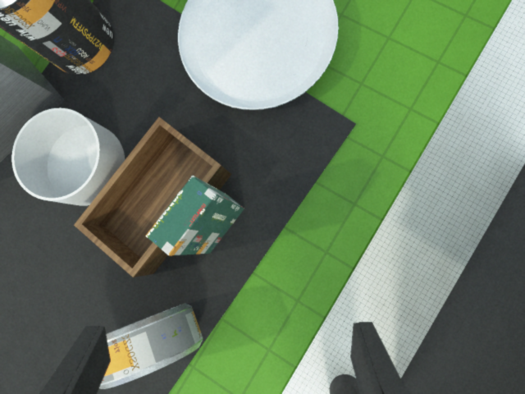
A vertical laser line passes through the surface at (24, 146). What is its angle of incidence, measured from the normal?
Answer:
roughly 90 deg
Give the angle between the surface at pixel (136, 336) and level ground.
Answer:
roughly 21 deg
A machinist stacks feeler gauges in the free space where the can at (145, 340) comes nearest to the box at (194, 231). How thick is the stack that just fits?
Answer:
roughly 4.0 cm
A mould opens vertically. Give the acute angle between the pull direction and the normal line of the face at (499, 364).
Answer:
roughly 90 deg
